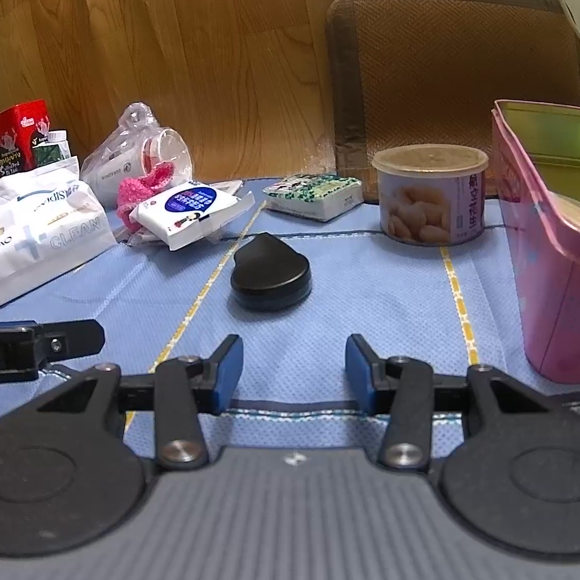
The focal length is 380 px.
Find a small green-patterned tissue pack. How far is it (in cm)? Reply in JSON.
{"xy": [312, 188], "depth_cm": 32.8}
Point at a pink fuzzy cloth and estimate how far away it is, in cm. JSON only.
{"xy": [140, 186], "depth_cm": 34.9}
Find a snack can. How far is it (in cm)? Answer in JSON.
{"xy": [431, 193], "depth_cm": 24.0}
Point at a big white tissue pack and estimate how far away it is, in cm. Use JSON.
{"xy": [30, 231], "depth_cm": 28.9}
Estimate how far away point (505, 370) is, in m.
0.15
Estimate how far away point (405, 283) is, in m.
0.22
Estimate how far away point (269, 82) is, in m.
0.49
